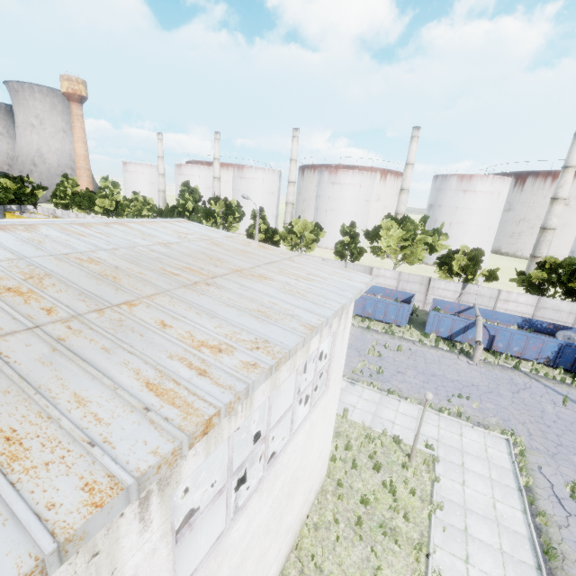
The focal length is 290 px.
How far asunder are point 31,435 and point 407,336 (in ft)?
83.6

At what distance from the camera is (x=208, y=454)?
369 centimetres

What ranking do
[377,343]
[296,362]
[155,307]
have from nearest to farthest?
[155,307] < [296,362] < [377,343]

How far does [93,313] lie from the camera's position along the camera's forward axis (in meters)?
4.21

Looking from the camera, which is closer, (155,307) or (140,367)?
(140,367)

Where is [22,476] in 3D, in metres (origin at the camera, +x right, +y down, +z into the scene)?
(-1.90, 1.34, 2.05)

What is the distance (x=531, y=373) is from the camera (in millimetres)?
20297

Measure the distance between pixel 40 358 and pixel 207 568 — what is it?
3.92 m

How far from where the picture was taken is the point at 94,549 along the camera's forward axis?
2463 millimetres

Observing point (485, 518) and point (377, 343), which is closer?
point (485, 518)

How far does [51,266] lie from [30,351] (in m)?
2.96

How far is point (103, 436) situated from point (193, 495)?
32.3ft

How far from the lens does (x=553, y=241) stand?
74.9m

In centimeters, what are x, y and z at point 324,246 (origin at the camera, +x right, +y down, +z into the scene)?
(844, -969, 6669)

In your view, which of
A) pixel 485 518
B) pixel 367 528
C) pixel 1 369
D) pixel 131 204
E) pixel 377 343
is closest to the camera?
pixel 1 369

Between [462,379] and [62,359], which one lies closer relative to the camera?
[62,359]

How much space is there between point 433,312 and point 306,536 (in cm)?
1995

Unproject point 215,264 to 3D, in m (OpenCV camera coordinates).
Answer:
(-1.87, -0.62, 7.44)

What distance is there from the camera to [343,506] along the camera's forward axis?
10.3 metres

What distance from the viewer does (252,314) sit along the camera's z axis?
16.8 ft

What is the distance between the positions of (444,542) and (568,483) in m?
6.65

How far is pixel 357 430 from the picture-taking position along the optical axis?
13.4 metres

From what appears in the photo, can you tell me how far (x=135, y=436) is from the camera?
8.22ft
